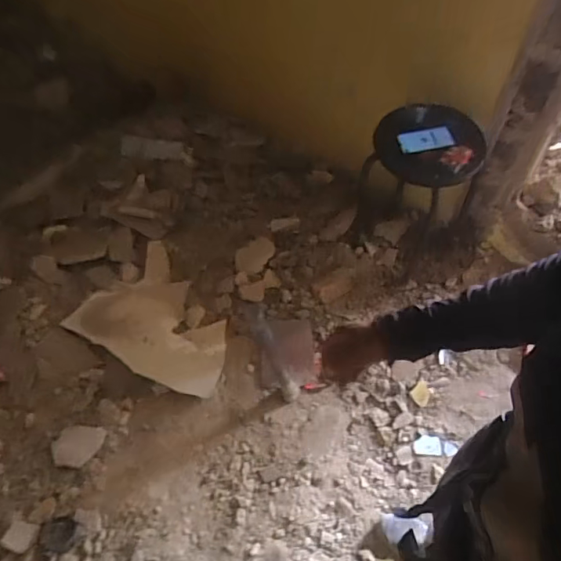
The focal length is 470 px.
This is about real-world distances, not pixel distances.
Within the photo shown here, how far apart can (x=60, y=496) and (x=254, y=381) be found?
0.627m

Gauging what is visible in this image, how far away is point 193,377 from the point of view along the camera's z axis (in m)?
1.519

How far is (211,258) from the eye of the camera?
5.879ft

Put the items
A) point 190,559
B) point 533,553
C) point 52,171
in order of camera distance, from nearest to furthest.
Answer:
point 533,553 < point 190,559 < point 52,171

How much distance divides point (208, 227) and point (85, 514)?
3.396 ft

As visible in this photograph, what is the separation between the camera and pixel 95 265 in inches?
65.32

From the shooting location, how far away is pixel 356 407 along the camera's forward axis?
57.23 inches

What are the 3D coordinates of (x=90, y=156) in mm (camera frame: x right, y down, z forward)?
(-785, -516, 2123)

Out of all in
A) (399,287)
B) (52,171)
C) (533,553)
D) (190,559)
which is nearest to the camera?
(533,553)

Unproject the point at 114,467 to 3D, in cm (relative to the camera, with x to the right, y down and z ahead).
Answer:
(-48.7, 55.8, 142.4)

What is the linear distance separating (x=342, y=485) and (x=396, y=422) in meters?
0.257

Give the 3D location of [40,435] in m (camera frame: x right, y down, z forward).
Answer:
(-0.714, 0.470, 1.477)

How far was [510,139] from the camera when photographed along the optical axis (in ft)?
4.386

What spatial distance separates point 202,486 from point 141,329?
53.3 centimetres

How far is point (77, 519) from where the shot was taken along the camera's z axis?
134.7 cm

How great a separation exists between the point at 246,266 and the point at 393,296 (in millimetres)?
537

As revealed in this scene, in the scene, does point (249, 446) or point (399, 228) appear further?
point (399, 228)

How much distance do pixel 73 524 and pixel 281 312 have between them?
0.859 metres

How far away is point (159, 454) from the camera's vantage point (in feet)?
4.693

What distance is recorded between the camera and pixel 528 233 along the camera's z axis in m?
1.497

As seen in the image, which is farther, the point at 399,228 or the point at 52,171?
the point at 52,171

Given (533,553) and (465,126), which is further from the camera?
(465,126)

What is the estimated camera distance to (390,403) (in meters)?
1.460
